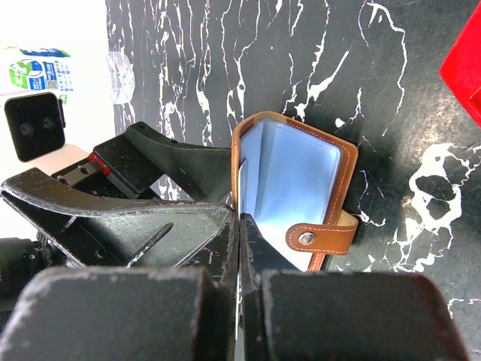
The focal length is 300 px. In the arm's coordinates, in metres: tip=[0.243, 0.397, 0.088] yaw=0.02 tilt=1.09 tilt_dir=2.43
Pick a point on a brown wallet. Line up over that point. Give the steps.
Brown wallet: pixel (331, 237)
Going straight down, the gripper lands at: (299, 206)
Gap right in the picture ≈ 0.022 m
Gap up in the picture ≈ -0.012 m
Picture right, in the arm's axes = (cos(yaw), sin(yaw)) = (cos(0.02), sin(0.02)) = (1.000, 0.020)
Picture up, in the arm's axes = (-sin(yaw), cos(yaw)) = (-0.020, 1.000)
Move = gap right × picture right + gap up × picture up = 0.022 × (1.000, 0.020) + (-0.012) × (-0.020, 1.000) = (0.022, -0.012) m
New position = tip + move = (0.243, 0.397) + (0.022, -0.012) = (0.265, 0.385) m
Distance to move = √(0.022² + (-0.012)²) = 0.025 m
Lined up already (within 0.02 m)? 0.025 ≥ 0.02, so no
